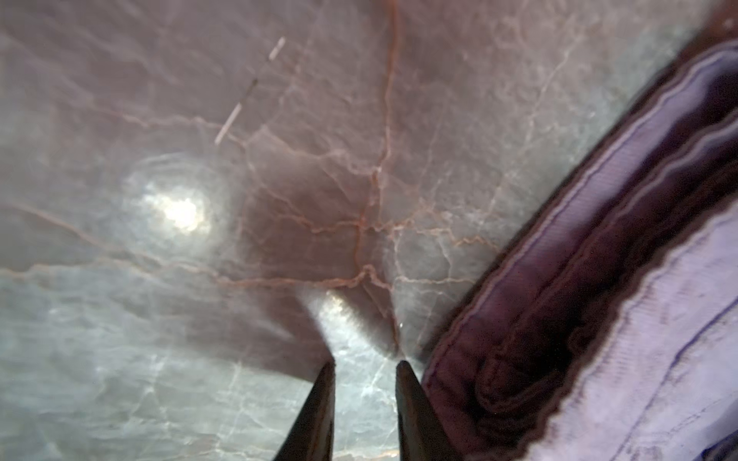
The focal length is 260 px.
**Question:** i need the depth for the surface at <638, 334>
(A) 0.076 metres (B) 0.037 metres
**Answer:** (A)

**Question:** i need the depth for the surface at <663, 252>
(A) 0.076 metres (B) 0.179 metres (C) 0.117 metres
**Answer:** (A)

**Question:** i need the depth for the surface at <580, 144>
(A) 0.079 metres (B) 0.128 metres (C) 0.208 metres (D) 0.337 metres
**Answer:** (A)

